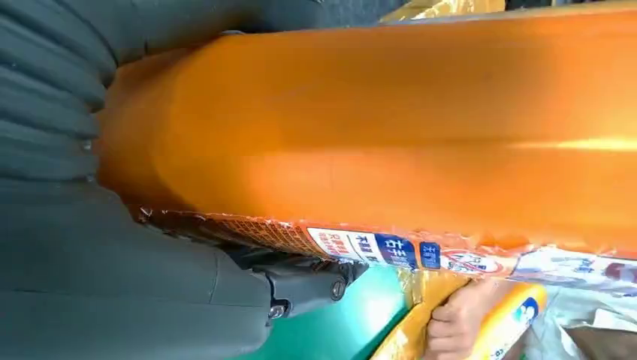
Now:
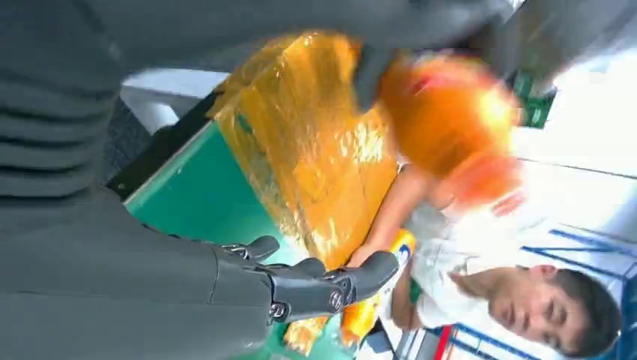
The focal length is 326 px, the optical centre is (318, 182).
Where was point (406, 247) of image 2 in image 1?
[532, 302]
